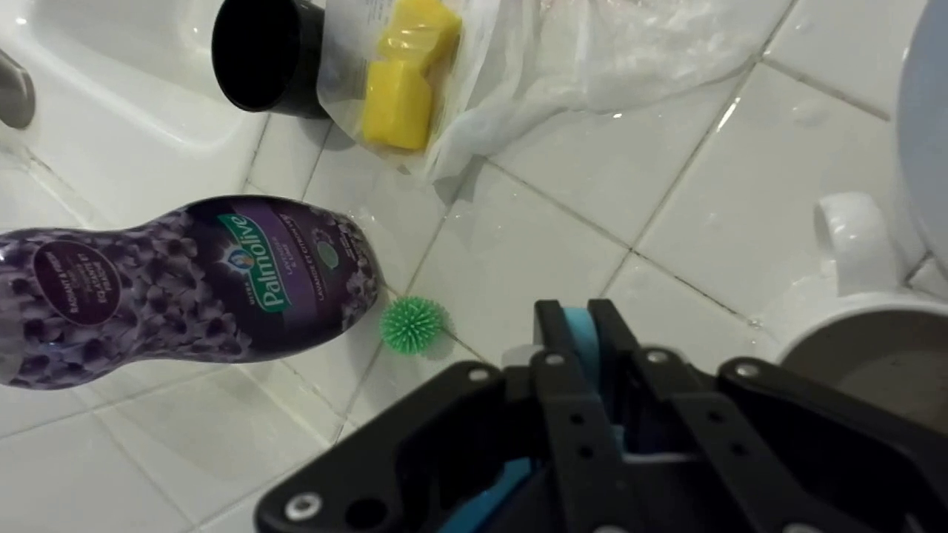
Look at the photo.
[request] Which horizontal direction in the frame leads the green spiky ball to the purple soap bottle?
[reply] left
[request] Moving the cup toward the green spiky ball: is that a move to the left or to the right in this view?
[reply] right
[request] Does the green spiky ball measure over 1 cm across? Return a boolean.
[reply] true
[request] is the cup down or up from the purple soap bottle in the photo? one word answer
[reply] up
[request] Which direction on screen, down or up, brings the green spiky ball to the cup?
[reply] up
